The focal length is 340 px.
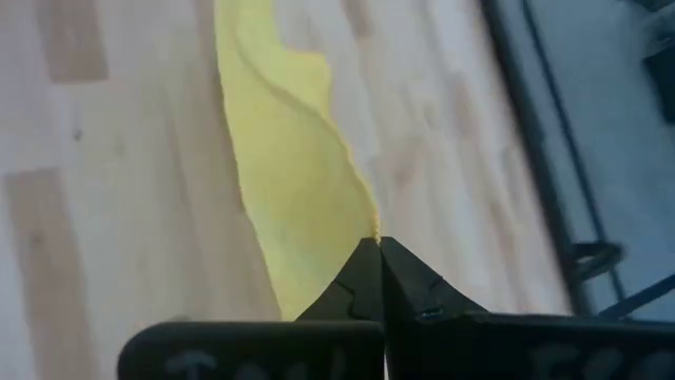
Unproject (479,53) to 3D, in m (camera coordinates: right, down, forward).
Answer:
(0.213, -0.211, 0.519)

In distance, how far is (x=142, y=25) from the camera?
1.146ft

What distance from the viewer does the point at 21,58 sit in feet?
1.00

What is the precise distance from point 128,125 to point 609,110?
249.6cm

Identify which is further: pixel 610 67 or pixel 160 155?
pixel 610 67

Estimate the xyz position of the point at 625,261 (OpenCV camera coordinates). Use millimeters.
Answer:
(1534, 369, 1814)

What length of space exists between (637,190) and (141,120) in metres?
2.52

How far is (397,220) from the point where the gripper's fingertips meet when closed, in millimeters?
311

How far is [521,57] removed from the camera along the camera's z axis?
1.82 metres

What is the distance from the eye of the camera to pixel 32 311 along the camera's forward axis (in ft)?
0.91

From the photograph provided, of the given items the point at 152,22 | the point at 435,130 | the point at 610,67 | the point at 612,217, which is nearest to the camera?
the point at 152,22

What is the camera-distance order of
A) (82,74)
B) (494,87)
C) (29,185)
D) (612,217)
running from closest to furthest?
1. (29,185)
2. (82,74)
3. (494,87)
4. (612,217)

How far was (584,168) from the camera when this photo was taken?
72.19 inches

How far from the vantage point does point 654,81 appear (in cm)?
220.7

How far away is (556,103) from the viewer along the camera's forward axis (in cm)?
184.5

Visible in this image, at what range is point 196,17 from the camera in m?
0.37

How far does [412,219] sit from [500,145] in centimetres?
19.3

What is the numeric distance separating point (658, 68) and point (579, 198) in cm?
121.8

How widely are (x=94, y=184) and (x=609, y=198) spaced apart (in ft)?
7.56

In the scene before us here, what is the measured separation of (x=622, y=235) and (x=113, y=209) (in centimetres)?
233.5

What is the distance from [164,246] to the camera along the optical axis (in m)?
0.32

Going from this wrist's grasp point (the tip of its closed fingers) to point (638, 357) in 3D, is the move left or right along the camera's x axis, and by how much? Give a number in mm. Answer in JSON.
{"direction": "right", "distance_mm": 21}

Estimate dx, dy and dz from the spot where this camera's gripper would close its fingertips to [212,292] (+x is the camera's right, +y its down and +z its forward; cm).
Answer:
(-13.2, 7.8, 21.7)

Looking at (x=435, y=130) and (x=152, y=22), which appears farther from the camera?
(x=435, y=130)

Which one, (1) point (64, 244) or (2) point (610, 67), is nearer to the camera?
(1) point (64, 244)

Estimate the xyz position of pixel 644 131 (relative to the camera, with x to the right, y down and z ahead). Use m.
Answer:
(1.891, -0.377, 2.099)

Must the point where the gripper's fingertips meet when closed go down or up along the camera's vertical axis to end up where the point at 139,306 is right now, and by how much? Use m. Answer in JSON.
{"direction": "down", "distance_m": 0.083}
